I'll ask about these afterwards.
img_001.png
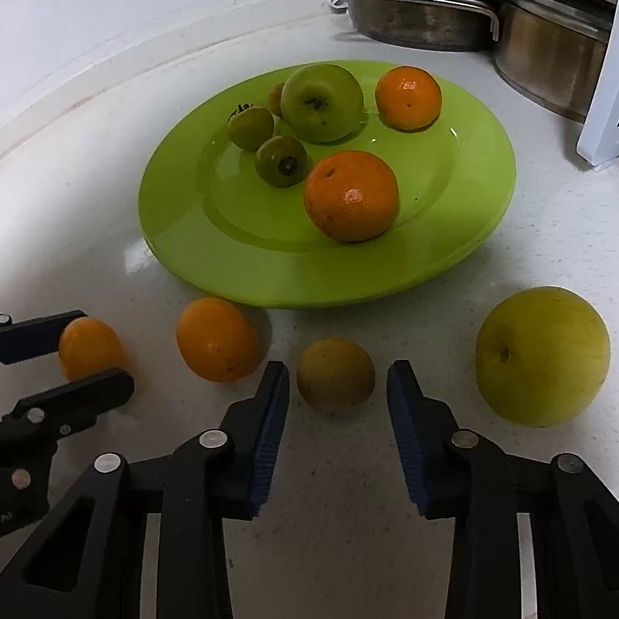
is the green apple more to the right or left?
right
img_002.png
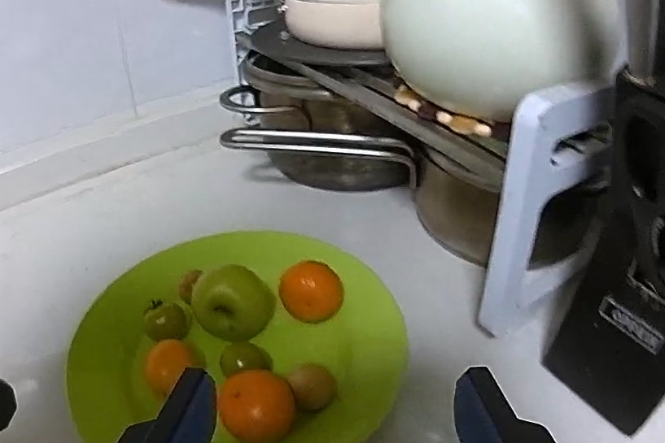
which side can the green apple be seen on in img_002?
left
